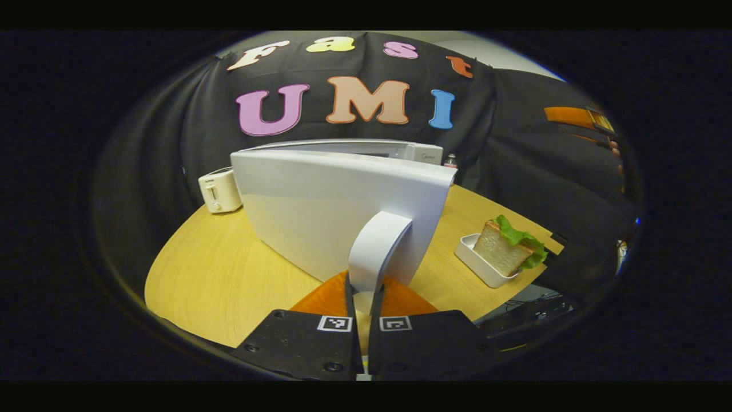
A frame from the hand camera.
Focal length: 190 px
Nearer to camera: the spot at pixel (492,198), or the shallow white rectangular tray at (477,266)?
the shallow white rectangular tray at (477,266)

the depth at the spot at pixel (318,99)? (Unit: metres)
approximately 0.560m

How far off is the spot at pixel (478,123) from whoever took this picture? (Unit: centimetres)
approximately 70.8cm

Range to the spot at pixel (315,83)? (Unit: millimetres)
approximately 516mm

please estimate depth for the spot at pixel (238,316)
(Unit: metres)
approximately 0.165m

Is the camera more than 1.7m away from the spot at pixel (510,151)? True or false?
false

